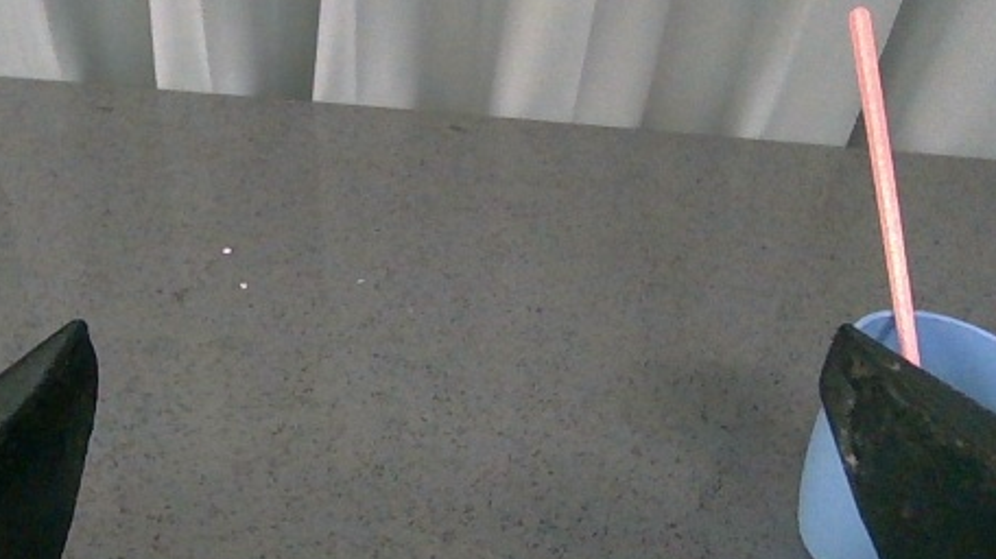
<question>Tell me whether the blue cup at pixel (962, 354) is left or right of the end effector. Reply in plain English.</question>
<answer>Relative to the gripper, the blue cup at pixel (962, 354) is on the right.</answer>
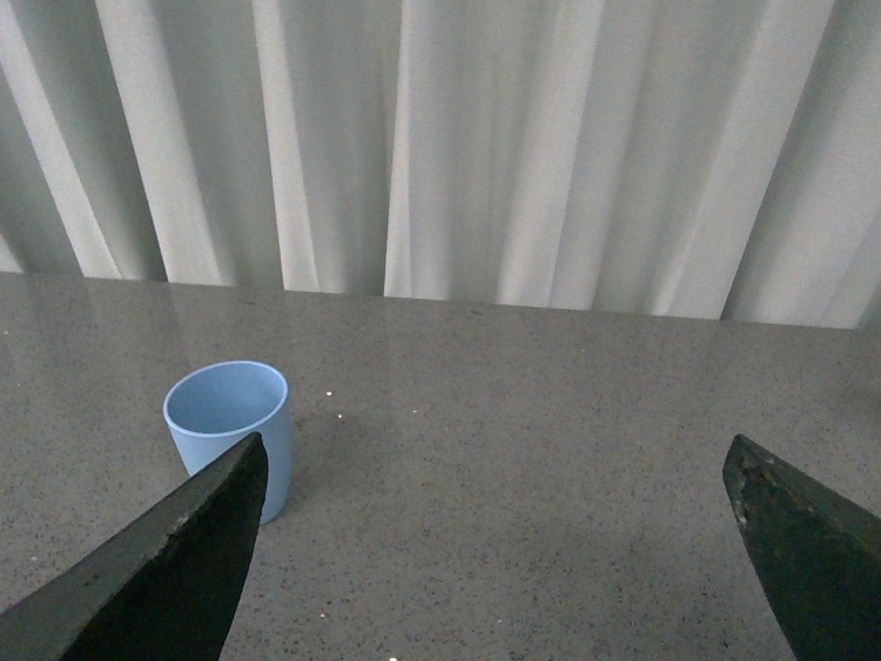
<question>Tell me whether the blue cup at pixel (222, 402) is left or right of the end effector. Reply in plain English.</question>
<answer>Relative to the gripper, the blue cup at pixel (222, 402) is on the left.</answer>
